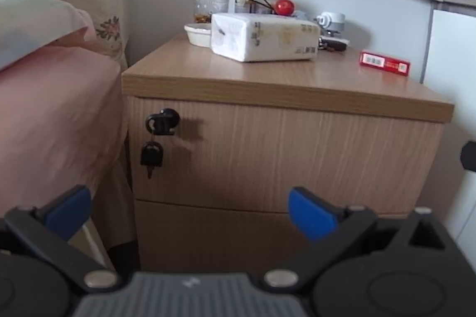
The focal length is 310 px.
Would the red box at (374,60) be in the half of this photo touching the neighbouring image if the neighbour went on the left?
=> no
To slide the red box at (374,60) away from the centre of the photo, which side of it should I push, left or right?
=> left
